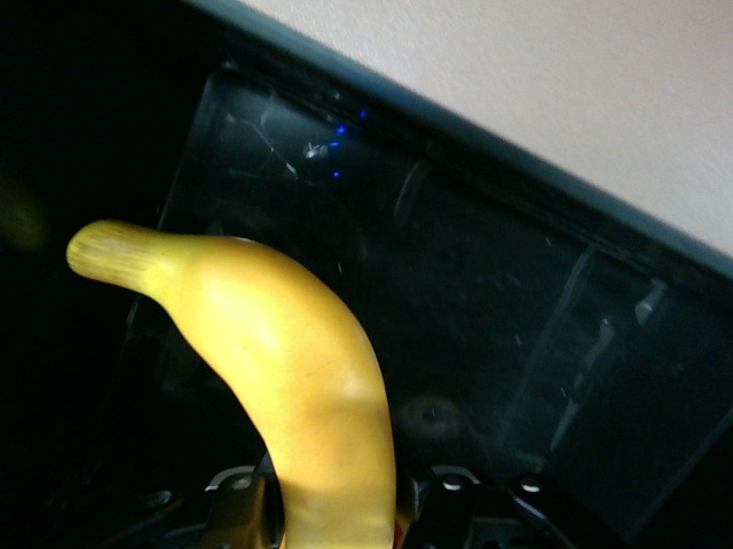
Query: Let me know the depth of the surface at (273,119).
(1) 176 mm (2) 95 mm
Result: 1
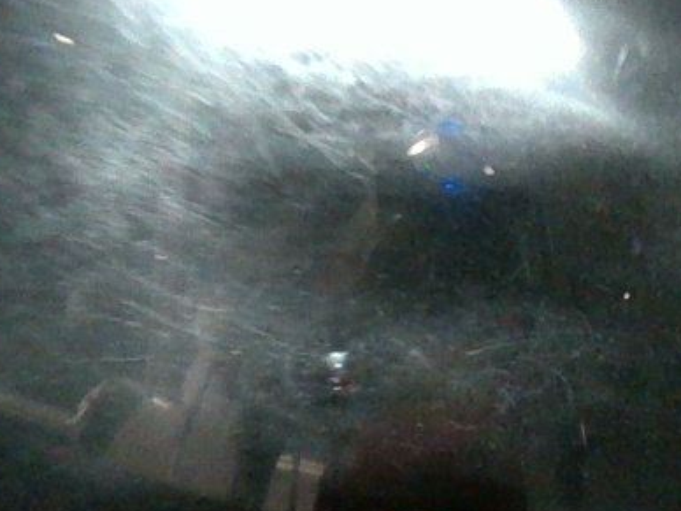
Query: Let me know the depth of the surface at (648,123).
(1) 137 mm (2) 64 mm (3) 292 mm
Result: 1
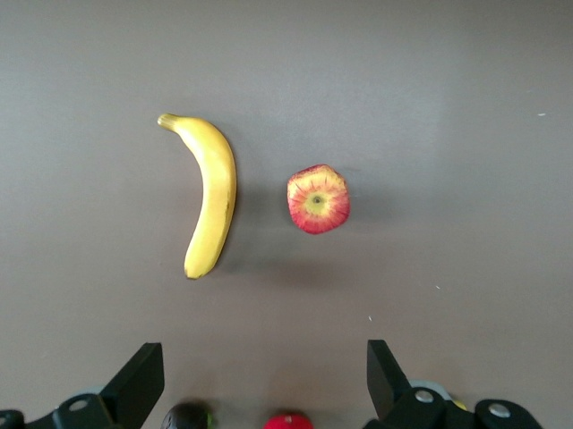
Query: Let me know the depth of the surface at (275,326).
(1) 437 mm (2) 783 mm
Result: 1
